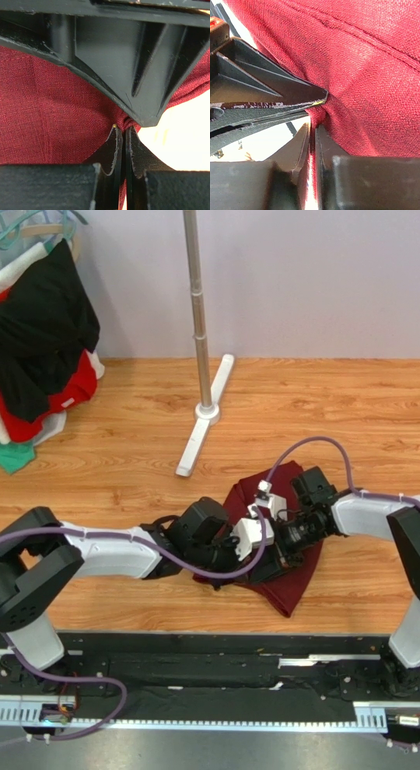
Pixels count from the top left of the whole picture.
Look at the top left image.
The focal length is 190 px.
Q1. In 3D, how far are the fingertips from the napkin at (1, 109)? Report lengths in centimetres.
A1. 9.3

